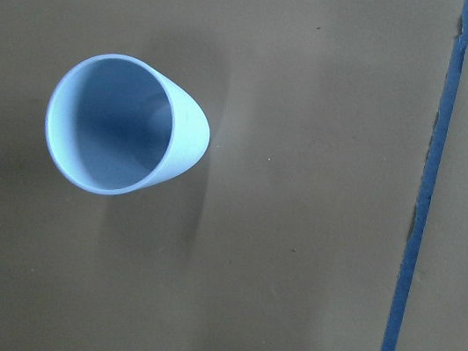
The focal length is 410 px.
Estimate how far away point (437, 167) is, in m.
0.31
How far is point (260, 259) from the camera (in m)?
0.32
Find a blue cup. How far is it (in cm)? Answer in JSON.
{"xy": [126, 130], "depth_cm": 31.5}
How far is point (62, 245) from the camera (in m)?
0.34
